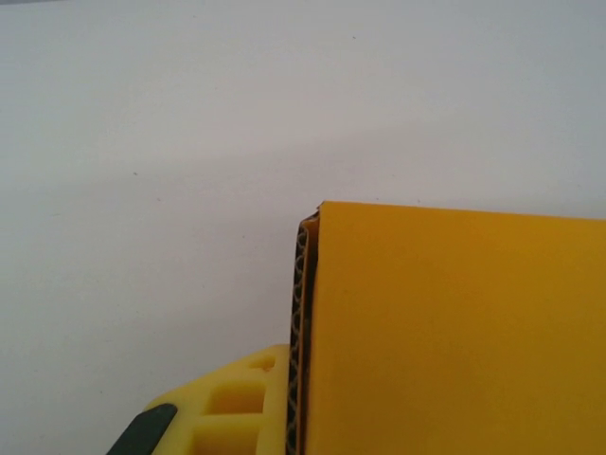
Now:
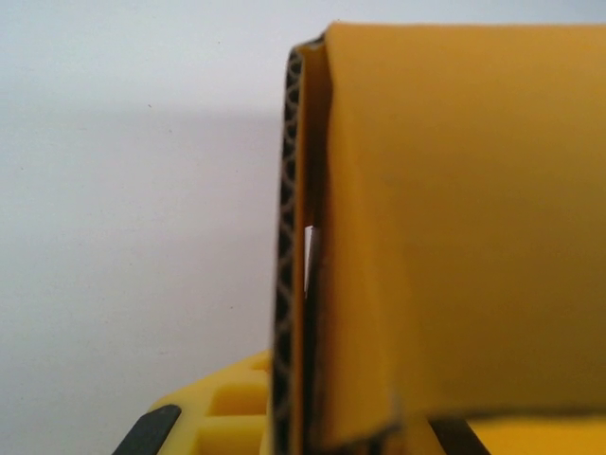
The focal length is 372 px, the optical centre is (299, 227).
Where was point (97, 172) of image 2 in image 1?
[65, 270]
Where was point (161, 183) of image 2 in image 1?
[143, 271]
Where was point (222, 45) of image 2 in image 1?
[217, 93]
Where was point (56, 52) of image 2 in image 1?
[33, 137]
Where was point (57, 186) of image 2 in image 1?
[15, 295]
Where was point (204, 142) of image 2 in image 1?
[198, 209]
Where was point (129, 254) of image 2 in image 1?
[98, 379]
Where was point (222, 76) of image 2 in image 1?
[218, 127]
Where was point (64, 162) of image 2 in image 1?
[27, 263]
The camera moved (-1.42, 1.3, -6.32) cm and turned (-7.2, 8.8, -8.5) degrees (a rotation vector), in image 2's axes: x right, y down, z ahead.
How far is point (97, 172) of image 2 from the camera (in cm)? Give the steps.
In image 1: (65, 270)
Lens distortion: small
With the camera's turn undone = (65, 270) rotated by (7.2, -8.8, 8.5) degrees = (-24, 182)
Shift in x = -24 - 97 = -121 px
Pixels from centre = -24 - 299 = -323 px
Depth = (focal length × move right - pixels from centre × move ahead) / shift = (372 × (-1.42) - (-323) × (-6.32)) / (-121) = (-528.24 - 2041.36) / (-121) = -2569.6 / (-121) = 21.2 cm
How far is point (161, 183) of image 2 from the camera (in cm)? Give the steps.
In image 1: (143, 271)
Lens distortion: small
With the camera's turn undone = (143, 271) rotated by (7.2, -8.8, 8.5) degrees = (70, 196)
Shift in x = 70 - 161 = -91 px
Pixels from centre = 70 - 299 = -229 px
Depth = (focal length × move right - pixels from centre × move ahead) / shift = (372 × (-1.42) - (-229) × (-6.32)) / (-91) = (-528.24 - 1447.28) / (-91) = -1975.52 / (-91) = 21.7 cm
